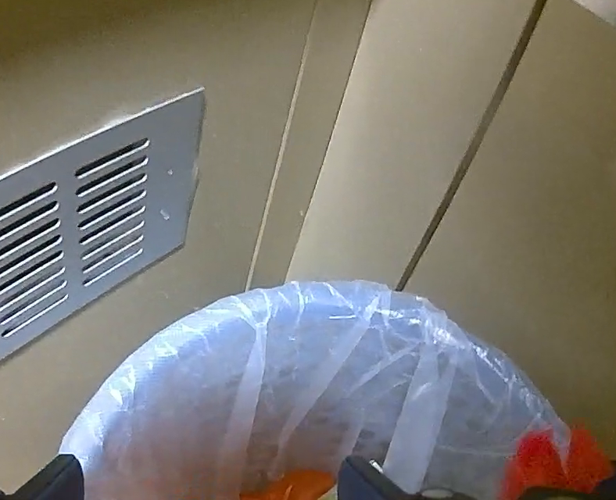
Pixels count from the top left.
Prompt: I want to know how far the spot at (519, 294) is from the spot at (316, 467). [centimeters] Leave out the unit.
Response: 16.8

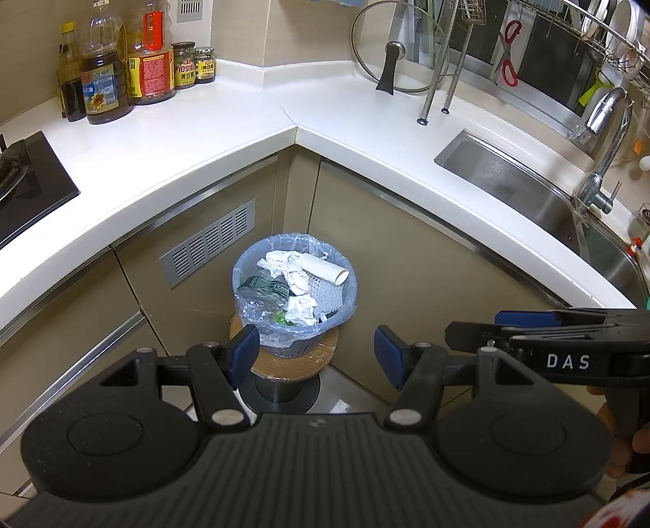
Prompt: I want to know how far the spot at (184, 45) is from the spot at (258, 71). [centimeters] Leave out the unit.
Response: 21.1

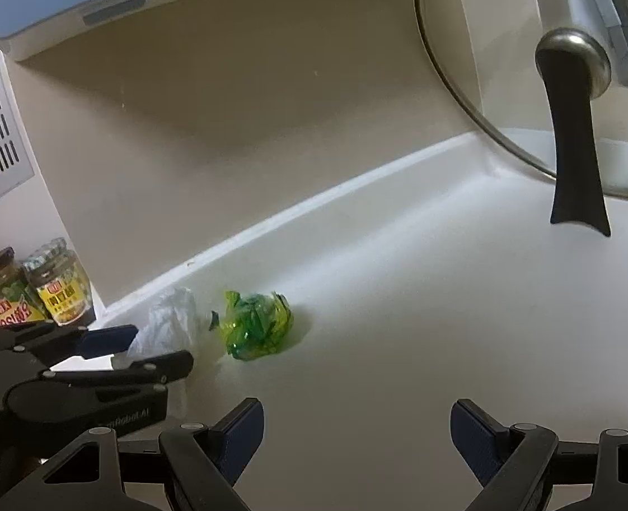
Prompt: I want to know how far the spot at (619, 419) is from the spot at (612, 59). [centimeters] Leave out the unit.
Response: 37.1

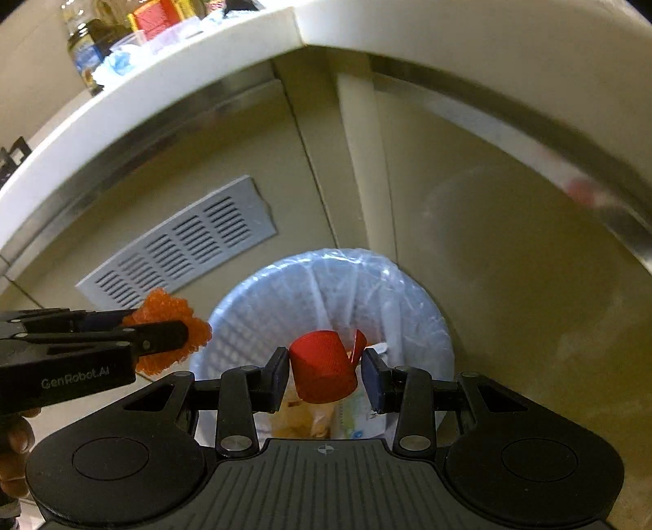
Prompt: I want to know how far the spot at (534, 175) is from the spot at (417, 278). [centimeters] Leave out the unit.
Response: 20.4

